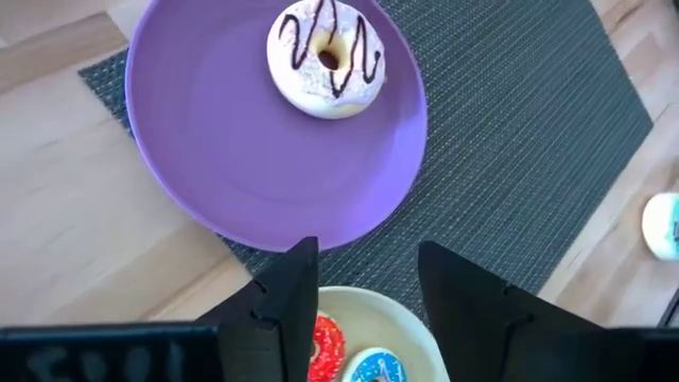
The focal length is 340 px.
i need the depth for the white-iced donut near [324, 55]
234 mm.
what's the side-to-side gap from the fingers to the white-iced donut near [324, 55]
Left 23 mm.
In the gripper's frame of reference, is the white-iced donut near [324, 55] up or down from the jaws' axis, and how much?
Up 65 mm.
